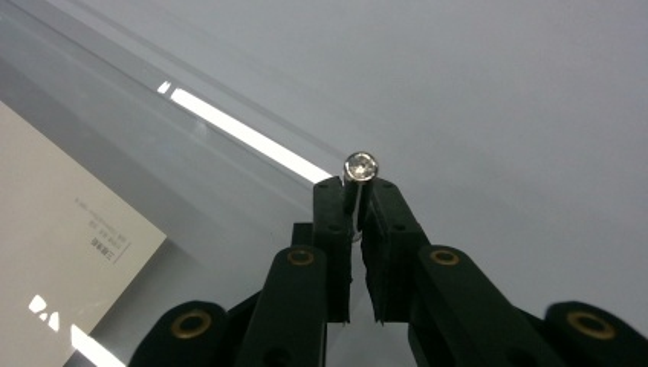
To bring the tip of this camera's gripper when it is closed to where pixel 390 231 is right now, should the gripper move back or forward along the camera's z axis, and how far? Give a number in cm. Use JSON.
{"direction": "back", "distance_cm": 3.6}

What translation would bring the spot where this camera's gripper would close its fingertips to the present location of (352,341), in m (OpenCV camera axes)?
(0.002, 0.056, 0.017)

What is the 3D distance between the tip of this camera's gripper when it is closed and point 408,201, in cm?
4.7

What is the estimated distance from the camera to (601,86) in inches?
6.63

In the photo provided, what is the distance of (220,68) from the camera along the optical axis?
17.5 cm

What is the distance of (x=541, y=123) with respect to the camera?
16.2 cm

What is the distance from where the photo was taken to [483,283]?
0.063 meters

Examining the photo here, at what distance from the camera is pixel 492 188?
151 mm

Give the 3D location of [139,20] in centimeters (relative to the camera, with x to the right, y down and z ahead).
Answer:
(-10.4, -9.2, 18.7)

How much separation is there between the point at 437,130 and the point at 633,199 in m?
0.091

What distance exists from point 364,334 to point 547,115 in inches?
5.39

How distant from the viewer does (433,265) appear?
0.225 ft

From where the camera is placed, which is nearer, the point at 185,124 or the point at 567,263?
the point at 567,263

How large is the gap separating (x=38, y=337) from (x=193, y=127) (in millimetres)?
106

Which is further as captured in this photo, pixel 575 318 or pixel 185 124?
pixel 185 124

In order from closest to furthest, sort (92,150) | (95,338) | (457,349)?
(457,349)
(95,338)
(92,150)

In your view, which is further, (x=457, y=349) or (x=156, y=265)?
(x=156, y=265)

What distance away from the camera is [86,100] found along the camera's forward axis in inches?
6.69

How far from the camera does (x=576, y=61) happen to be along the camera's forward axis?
0.174 meters

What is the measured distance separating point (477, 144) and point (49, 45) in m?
0.234

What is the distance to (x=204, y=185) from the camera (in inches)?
6.01

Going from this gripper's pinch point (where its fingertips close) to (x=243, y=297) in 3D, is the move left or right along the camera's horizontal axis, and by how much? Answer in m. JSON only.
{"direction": "left", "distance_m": 0.041}

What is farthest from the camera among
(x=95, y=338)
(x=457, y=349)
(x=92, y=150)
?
(x=92, y=150)

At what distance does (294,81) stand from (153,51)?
0.263 ft

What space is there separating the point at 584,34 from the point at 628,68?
0.028m

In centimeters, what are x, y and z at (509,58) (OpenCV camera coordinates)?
(9.9, -6.6, 17.5)

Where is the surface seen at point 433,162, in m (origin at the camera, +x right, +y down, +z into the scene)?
(0.051, -0.009, 0.155)
